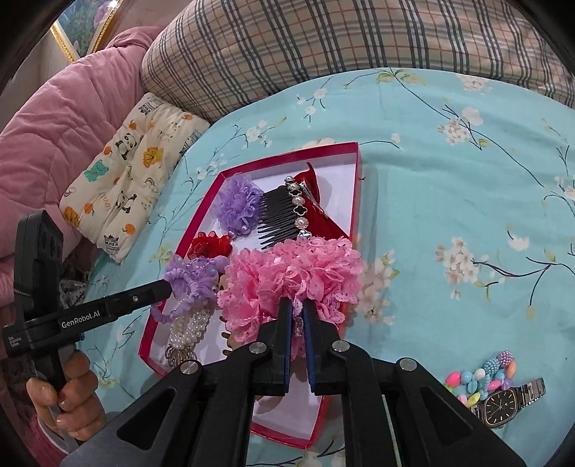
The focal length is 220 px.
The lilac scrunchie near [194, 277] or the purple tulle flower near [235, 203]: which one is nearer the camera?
lilac scrunchie
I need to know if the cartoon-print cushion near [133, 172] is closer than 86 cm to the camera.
yep
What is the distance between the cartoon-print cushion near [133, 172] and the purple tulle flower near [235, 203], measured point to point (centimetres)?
41
